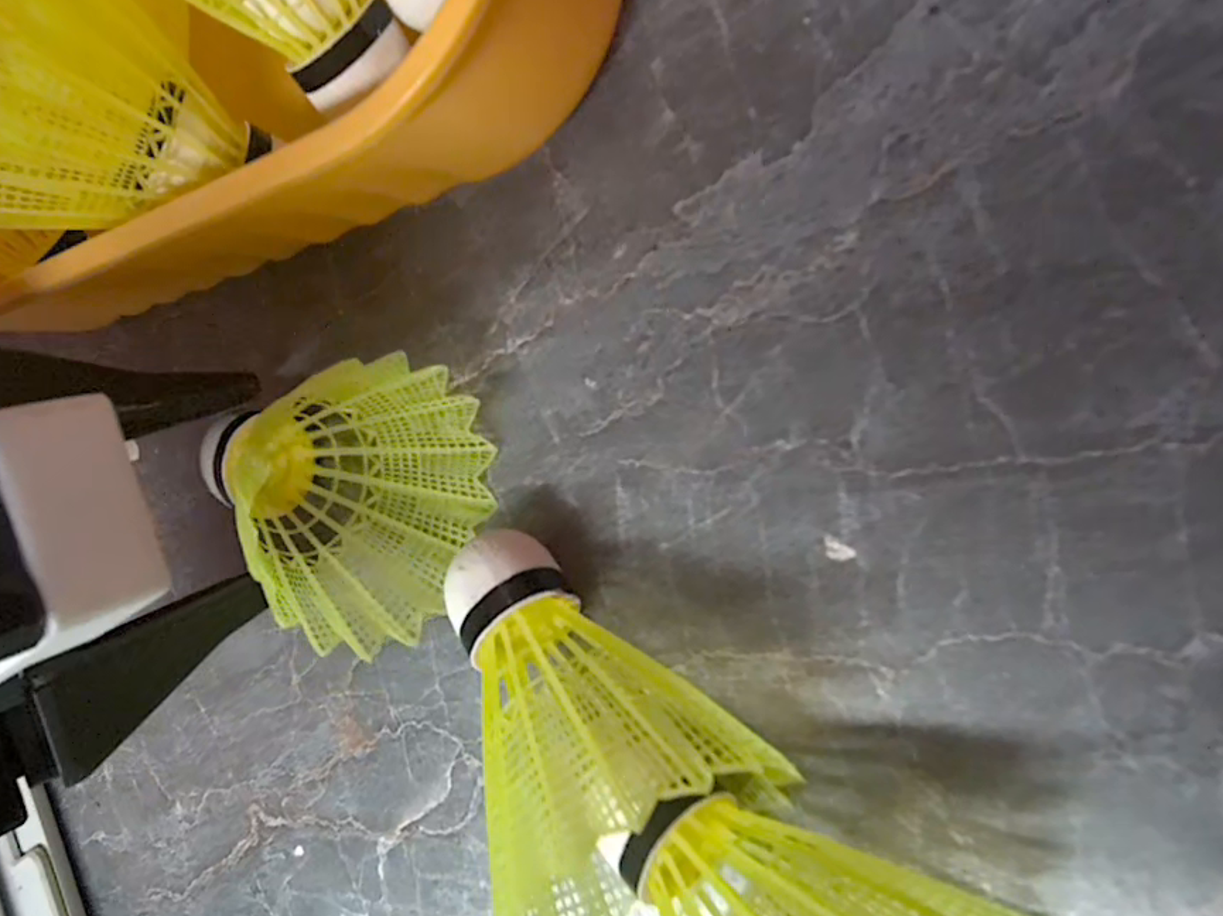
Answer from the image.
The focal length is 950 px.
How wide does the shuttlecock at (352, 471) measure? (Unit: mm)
about 65 millimetres

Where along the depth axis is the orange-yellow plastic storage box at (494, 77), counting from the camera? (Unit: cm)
about 17.3 centimetres

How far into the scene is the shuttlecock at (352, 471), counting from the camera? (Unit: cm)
about 23.1 centimetres

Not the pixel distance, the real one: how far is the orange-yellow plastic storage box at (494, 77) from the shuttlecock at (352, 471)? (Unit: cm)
about 9.3 centimetres

